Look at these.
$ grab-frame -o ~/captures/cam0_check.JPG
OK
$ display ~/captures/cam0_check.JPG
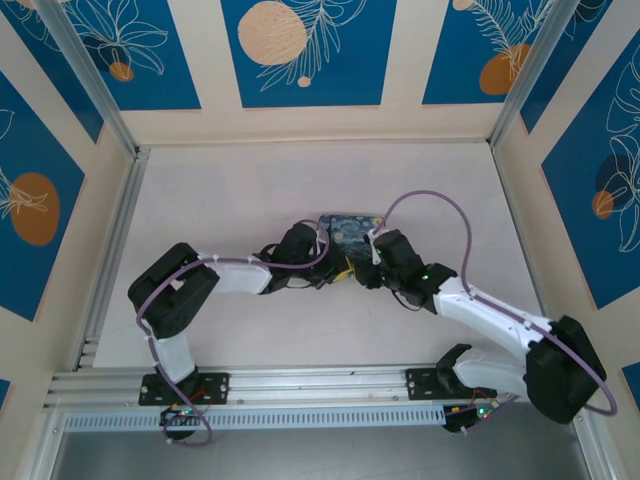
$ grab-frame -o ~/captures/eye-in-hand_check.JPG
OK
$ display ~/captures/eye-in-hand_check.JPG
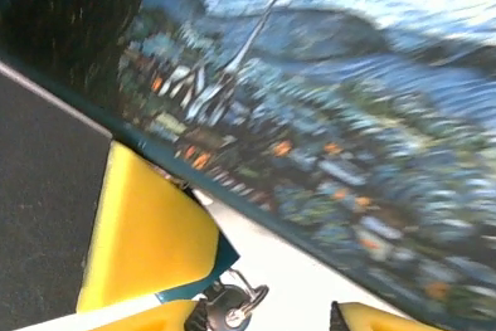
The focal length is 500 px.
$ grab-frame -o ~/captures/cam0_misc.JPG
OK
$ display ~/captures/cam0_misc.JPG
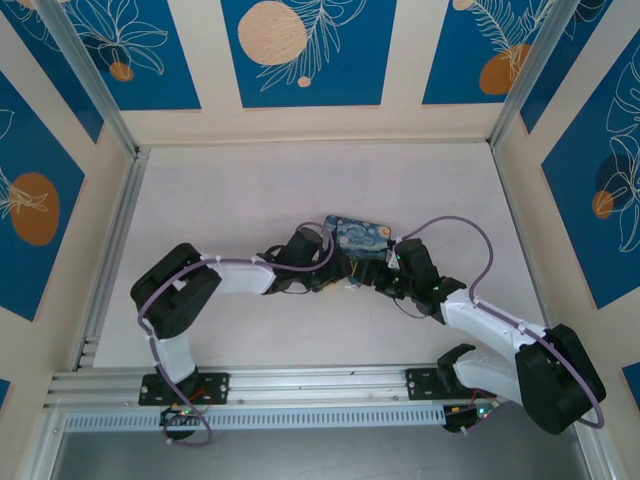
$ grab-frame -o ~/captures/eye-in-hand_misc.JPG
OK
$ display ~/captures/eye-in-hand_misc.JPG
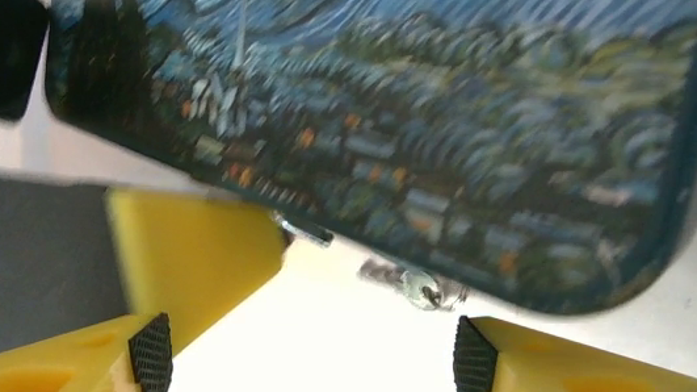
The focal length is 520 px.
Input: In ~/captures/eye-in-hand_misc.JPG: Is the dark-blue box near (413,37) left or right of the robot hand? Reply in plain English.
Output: The dark-blue box near (413,37) lies to the gripper's right.
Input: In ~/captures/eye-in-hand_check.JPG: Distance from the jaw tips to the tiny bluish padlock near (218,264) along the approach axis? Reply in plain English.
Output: Only counting the approach direction, the tiny bluish padlock near (218,264) is forward of the fingertip plane by 0.033 m.
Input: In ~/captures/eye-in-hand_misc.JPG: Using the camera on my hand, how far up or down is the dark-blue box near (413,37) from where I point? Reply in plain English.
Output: To bring the jaws onto the dark-blue box near (413,37) vertically in the wrist view, the gripper should travel 0.050 m up.
